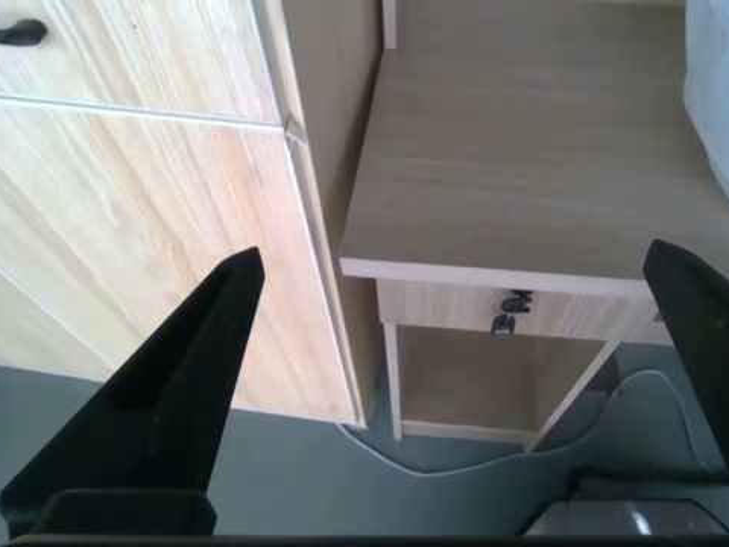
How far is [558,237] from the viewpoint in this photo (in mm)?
453

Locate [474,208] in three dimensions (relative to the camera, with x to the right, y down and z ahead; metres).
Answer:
(0.104, -0.060, 0.478)

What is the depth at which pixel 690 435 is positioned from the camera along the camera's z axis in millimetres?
1002

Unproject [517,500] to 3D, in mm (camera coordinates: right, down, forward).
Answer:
(296, 443, 960)

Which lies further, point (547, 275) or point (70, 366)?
point (70, 366)

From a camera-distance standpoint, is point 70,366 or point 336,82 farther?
point 70,366

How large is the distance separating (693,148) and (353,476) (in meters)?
0.823

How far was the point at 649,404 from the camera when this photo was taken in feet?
3.436

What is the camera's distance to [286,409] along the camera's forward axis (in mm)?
968

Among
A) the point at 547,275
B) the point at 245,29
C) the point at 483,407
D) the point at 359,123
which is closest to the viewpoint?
the point at 245,29

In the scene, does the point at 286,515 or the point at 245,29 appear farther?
the point at 286,515

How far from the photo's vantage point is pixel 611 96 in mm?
567

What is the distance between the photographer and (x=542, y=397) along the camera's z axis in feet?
2.909

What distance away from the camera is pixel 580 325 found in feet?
1.718

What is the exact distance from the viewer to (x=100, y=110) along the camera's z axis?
1.370ft

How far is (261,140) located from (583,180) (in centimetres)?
31.0

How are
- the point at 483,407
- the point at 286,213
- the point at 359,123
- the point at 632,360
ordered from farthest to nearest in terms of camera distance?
1. the point at 632,360
2. the point at 483,407
3. the point at 359,123
4. the point at 286,213

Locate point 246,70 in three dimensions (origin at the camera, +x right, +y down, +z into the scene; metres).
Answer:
(-0.080, -0.138, 0.358)

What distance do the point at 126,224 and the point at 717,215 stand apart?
0.586 meters

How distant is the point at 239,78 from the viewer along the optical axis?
0.364m

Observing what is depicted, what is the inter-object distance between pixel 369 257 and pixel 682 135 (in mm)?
371

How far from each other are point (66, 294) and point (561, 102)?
67.9cm

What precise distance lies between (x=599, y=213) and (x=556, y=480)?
709mm
